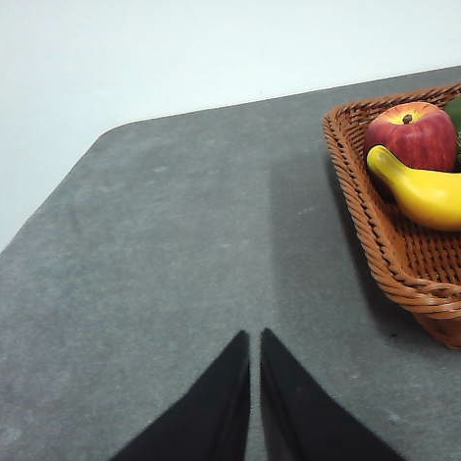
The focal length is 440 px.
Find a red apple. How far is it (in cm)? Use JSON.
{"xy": [419, 132], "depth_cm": 32.3}
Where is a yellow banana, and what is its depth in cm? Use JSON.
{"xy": [440, 200], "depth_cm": 28.8}
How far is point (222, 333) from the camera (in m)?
0.292
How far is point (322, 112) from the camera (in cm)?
62.1
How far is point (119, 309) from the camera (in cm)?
33.1
